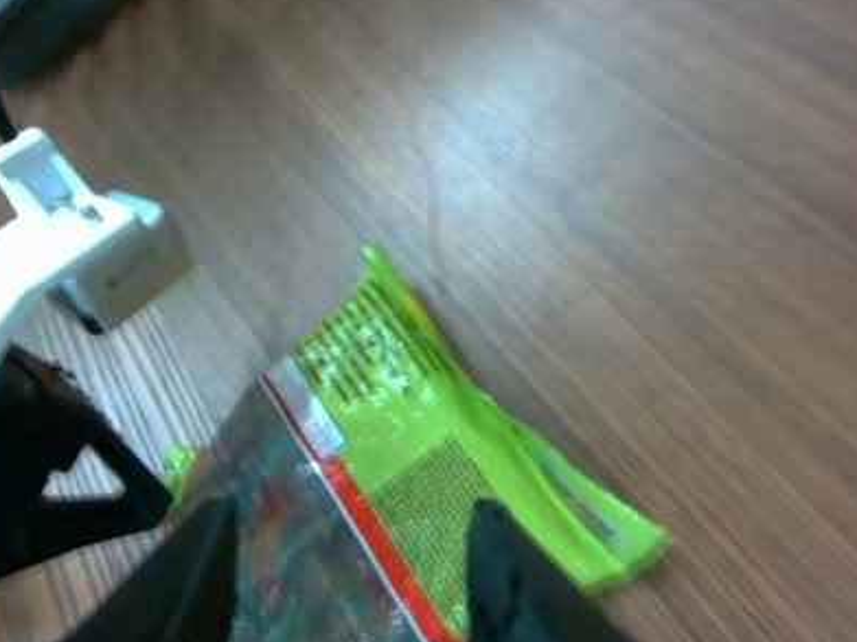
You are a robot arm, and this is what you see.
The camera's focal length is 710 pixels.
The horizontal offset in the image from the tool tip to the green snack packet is 0.3 cm to the right.
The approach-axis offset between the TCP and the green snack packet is 13.2 cm.
